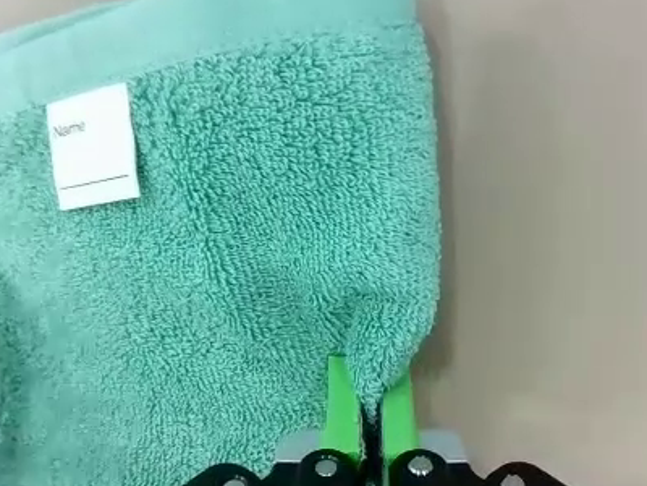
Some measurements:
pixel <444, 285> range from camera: 6 inches.
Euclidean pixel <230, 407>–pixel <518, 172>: 4 inches.
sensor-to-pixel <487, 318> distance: 6 inches.
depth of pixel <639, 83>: 5 inches.
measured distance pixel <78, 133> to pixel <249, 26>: 2 inches.
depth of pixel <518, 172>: 6 inches.
